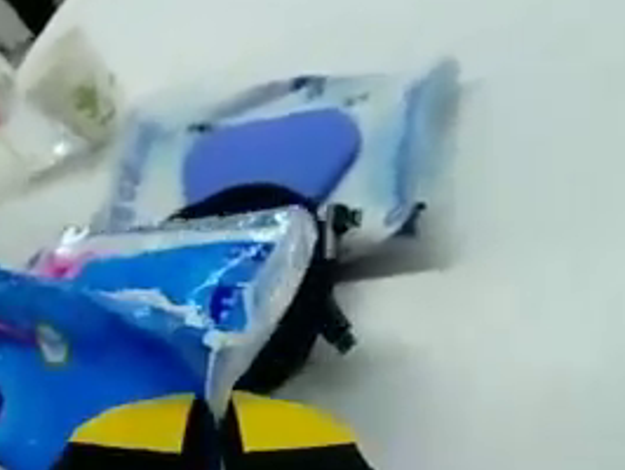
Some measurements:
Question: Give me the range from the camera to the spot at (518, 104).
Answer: 0.23 metres.

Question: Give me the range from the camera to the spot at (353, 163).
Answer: 0.25 metres.

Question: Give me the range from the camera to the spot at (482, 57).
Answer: 0.25 metres.

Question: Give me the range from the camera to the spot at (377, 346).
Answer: 0.20 metres.

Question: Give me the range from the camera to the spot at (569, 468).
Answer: 0.14 metres.

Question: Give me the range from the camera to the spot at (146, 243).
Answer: 0.16 metres.

